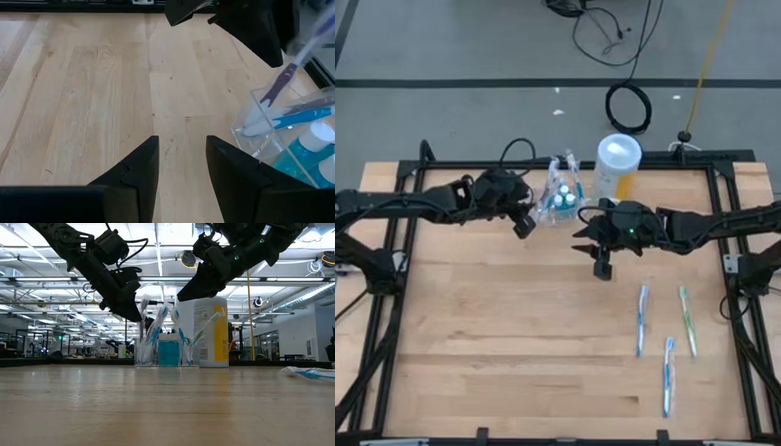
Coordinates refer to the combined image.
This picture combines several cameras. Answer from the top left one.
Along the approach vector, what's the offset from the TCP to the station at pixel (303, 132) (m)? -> approx. 0.083 m
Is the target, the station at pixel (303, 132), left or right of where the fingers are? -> right
